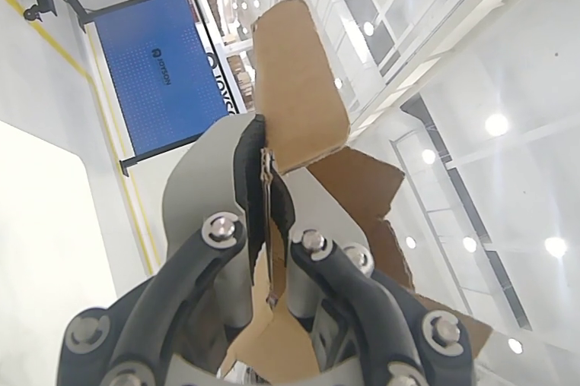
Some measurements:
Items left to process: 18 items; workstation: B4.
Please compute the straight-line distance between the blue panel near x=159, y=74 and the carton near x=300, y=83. 3.36 m
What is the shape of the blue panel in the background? The blue panel is rectangular.
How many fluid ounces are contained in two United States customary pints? Two United States customary pints contain 32 fluid ounces.
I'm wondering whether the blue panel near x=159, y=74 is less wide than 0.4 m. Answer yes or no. No
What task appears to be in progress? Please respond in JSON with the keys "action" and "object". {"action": "gripping", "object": "brown cardboard"}
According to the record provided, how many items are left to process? There are 18 items left to process.
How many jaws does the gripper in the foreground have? The gripper has two jaws.
